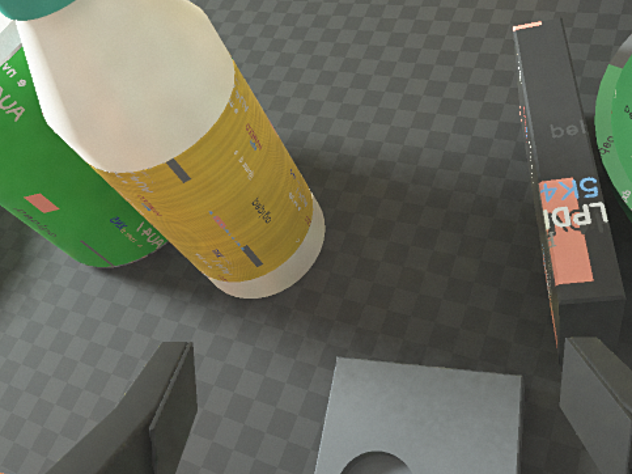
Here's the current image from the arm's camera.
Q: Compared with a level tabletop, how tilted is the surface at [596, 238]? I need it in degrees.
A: 0°
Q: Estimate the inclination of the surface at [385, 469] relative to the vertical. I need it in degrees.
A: 90°
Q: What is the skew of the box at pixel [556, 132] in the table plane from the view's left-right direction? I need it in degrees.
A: 87°
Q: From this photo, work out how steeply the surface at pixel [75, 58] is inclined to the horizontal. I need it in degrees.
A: 66°
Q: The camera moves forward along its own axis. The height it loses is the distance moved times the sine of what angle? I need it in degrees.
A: 55°
